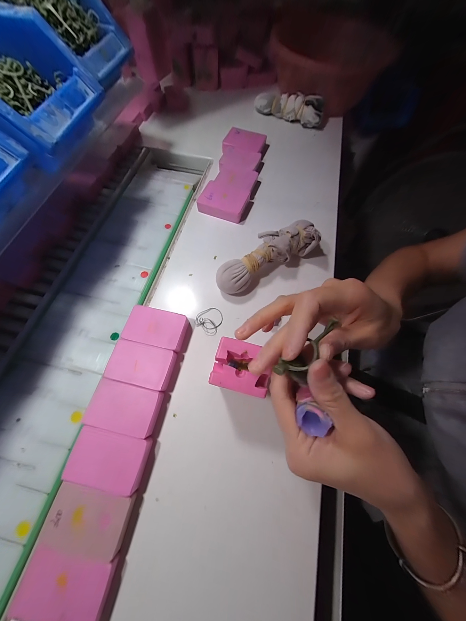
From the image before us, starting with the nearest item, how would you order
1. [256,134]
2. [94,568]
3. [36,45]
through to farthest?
[94,568], [36,45], [256,134]

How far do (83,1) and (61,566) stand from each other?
609 mm

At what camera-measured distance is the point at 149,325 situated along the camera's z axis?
0.819ft

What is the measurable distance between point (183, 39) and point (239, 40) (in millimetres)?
122

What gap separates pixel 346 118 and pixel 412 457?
0.66 meters

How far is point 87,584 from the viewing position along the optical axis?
0.17 metres

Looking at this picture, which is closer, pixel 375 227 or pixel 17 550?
pixel 17 550

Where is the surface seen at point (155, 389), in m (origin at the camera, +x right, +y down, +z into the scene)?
(-0.087, 0.089, 0.223)

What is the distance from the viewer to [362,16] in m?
0.44

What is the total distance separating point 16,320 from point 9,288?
4.6cm

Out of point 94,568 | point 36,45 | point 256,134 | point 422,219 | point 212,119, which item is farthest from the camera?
point 422,219

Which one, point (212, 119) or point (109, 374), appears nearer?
point (109, 374)

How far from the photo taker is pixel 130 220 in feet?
1.08

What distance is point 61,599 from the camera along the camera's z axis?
162mm

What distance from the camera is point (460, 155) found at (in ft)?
1.83

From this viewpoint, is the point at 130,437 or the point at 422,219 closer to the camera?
the point at 130,437

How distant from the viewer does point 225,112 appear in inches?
18.59

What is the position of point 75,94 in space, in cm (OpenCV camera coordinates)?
(-17.0, -23.3, 21.5)

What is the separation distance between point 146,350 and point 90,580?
192 millimetres

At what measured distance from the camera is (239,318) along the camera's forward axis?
27.5 cm

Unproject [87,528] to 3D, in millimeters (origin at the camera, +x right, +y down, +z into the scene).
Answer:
(-131, 196, 179)

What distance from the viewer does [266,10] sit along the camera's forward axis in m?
0.39

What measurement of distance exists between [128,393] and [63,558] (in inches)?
5.29
